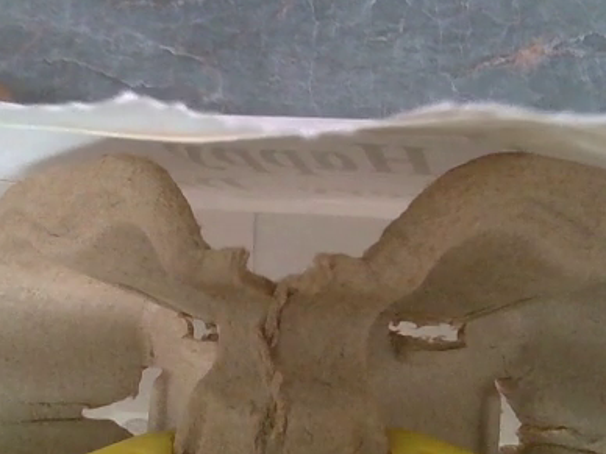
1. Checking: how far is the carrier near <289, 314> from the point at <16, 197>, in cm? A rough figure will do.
5 cm
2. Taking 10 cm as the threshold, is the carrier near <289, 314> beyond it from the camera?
no
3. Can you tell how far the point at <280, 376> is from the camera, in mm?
77 mm
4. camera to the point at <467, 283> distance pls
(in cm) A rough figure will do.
10 cm
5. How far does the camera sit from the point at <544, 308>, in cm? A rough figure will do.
10 cm
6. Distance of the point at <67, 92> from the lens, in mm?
323 mm
